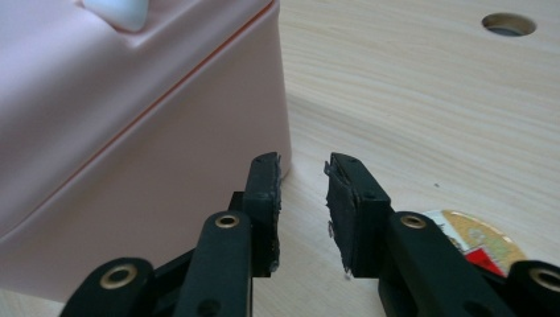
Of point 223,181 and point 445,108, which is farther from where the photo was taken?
point 445,108

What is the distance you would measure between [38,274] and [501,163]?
10.85 inches

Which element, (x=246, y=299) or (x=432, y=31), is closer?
(x=246, y=299)

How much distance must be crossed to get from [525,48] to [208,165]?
1.085 ft

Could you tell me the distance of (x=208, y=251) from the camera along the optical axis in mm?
62

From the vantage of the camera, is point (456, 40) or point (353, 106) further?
point (456, 40)

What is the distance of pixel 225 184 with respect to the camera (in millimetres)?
170

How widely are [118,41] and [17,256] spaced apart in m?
0.082

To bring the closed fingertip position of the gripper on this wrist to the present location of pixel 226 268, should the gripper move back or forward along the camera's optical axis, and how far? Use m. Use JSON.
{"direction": "back", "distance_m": 0.055}

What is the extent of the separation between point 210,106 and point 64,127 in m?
0.058

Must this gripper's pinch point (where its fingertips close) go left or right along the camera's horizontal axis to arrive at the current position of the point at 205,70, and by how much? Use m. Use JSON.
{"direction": "left", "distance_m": 0.040}

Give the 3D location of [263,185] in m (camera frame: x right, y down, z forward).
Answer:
(-0.005, 0.008, 0.084)

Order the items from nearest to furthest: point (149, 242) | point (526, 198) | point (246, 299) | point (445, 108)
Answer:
point (246, 299) < point (149, 242) < point (526, 198) < point (445, 108)

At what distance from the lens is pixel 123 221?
0.416 ft

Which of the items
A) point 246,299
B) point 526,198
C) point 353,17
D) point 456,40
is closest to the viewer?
point 246,299

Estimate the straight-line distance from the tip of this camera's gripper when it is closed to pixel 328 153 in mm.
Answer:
124

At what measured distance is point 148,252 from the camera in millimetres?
141

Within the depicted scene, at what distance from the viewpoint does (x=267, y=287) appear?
0.576 feet

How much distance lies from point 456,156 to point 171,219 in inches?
8.04

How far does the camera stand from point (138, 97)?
0.102 m

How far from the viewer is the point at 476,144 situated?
0.723ft

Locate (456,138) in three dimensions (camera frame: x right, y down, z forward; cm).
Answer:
(14.0, -1.6, 22.7)

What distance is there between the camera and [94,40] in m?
0.087

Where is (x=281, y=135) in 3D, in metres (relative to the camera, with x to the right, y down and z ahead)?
(0.002, -0.015, 0.190)

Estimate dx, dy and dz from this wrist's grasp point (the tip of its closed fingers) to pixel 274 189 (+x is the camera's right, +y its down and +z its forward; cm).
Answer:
(-1.0, 0.2, -3.0)

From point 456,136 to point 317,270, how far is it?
0.504 feet

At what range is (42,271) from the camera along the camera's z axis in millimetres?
110
